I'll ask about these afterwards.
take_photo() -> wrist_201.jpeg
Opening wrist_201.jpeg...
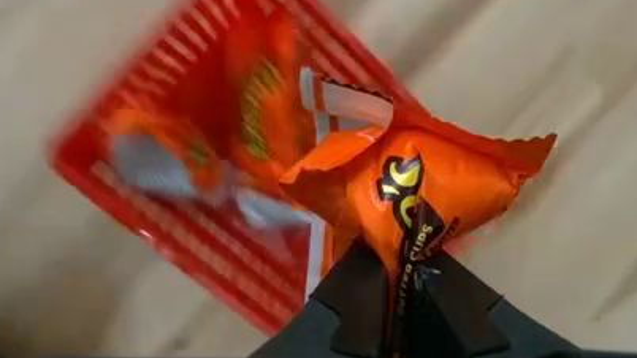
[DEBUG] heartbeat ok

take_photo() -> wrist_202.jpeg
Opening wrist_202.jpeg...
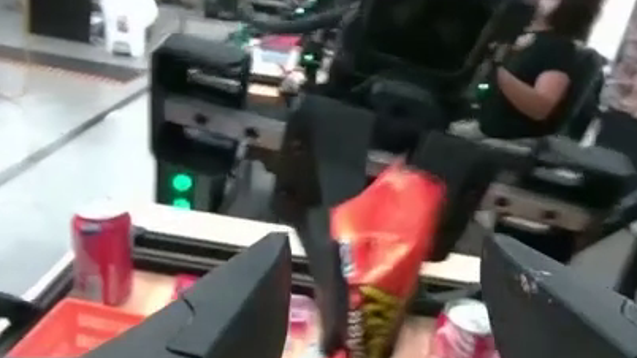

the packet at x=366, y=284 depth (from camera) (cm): 12.7
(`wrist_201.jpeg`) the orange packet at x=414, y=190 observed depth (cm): 8.9
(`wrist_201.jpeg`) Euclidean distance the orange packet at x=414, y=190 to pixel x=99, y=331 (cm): 22.8
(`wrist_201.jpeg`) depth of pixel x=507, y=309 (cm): 7.1
